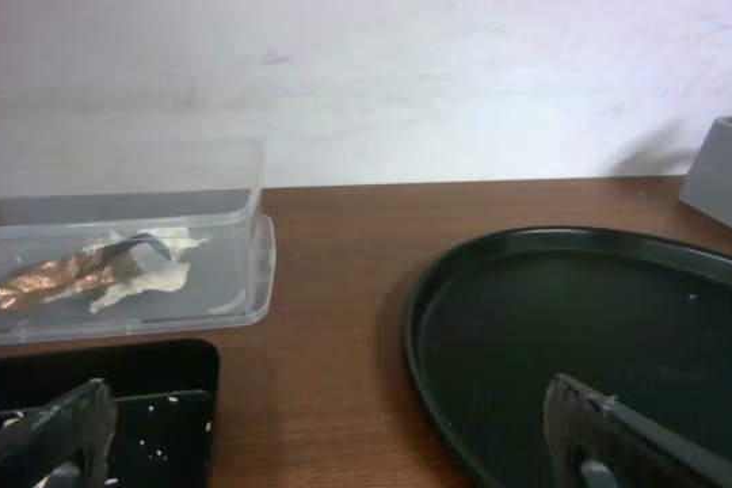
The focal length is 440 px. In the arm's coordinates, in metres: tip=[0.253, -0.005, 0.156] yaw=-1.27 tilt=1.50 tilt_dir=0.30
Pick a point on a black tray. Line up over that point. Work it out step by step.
Black tray: at (613, 307)
Going straight down, the gripper lands: below the picture
Gap right in the picture ~ 0.240 m
Gap up in the picture ~ 0.236 m
Picture right, in the arm's axes = (cos(yaw), sin(yaw)) = (cos(-1.27), sin(-1.27)) = (0.296, -0.955)
Picture up, in the arm's axes = (-sin(yaw), cos(yaw)) = (0.955, 0.296)
Move = gap right * picture right + gap up * picture up = 0.240 * (0.296, -0.955) + 0.236 * (0.955, 0.296) = (0.296, -0.159) m
Goal = tip + move = (0.253, -0.005) + (0.296, -0.159) = (0.549, -0.164) m
Length of the move = sqrt(0.296**2 + (-0.159)**2) = 0.336 m
Lined up to begin with (within 0.02 m)? 0.336 >= 0.02, so no
